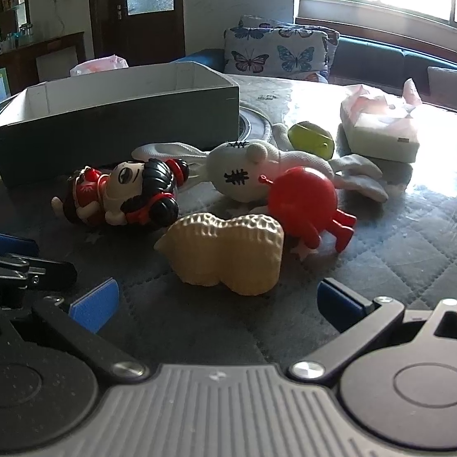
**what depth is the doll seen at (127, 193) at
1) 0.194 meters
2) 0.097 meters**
1)

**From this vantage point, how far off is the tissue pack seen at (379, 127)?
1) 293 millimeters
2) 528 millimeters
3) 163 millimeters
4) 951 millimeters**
1)

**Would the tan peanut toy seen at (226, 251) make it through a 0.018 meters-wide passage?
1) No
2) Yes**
1)

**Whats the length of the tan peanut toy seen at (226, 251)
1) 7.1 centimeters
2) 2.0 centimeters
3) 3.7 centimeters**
1)

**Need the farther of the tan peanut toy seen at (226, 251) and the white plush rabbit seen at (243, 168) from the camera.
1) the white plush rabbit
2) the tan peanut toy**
1)

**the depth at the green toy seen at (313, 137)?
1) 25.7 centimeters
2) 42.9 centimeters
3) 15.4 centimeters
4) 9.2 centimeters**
1)

